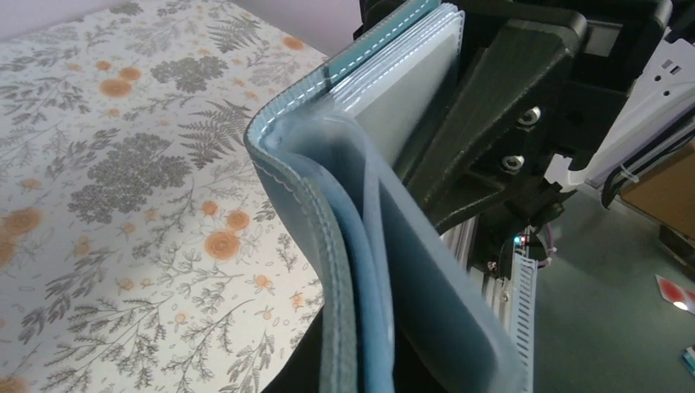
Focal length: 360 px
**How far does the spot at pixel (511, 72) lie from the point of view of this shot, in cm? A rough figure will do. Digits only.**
10

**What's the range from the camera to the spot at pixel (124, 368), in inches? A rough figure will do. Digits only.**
13

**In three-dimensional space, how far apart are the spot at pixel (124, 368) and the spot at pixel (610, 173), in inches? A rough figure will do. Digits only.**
36

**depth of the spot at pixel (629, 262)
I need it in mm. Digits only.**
678

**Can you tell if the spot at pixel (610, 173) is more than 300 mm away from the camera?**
yep

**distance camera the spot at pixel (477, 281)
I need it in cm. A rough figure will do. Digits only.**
52

